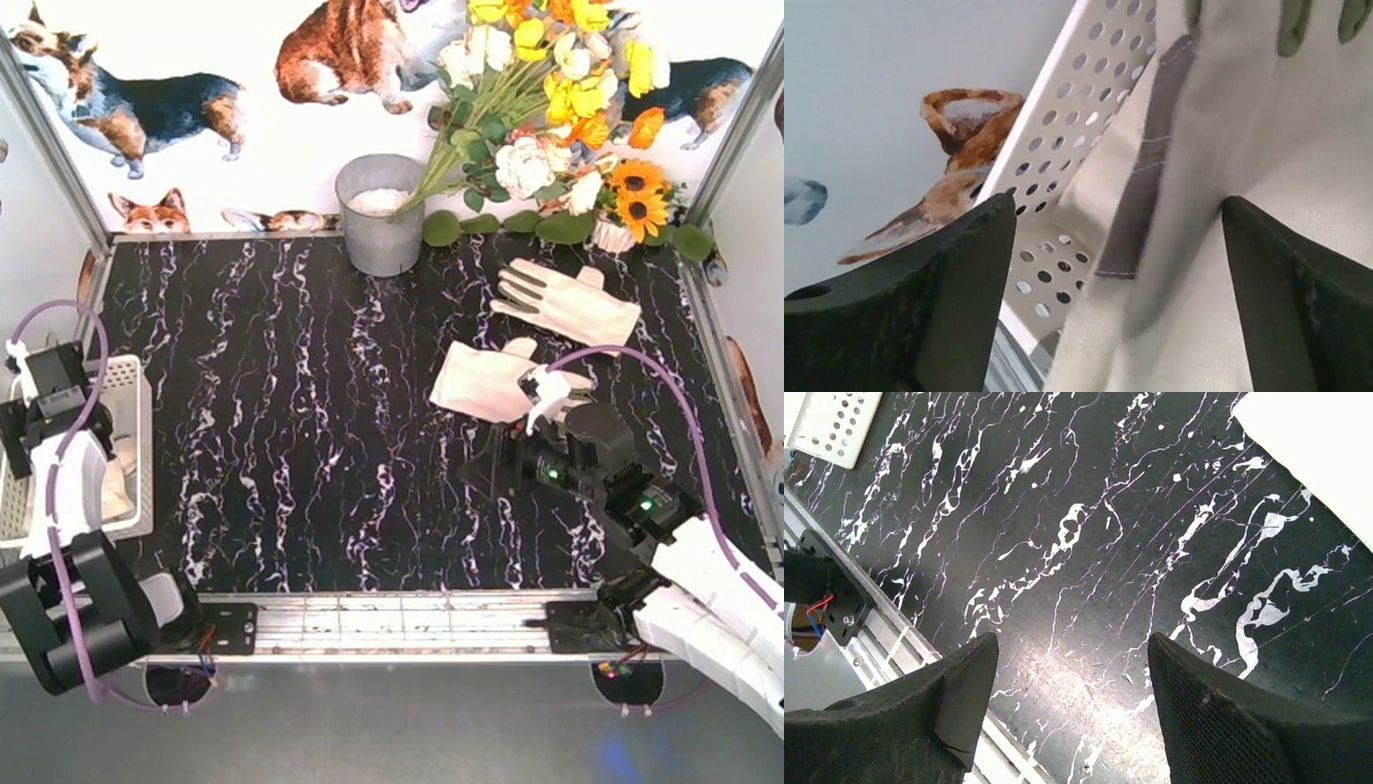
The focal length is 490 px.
Camera view: the cream glove at column 1316, row 166 left or right of the gripper?
A: right B: left
A
The cream glove at column 1316, row 166: still ahead of the fingertips after they advance 7 cm in the direction they face?
A: No B: Yes
A
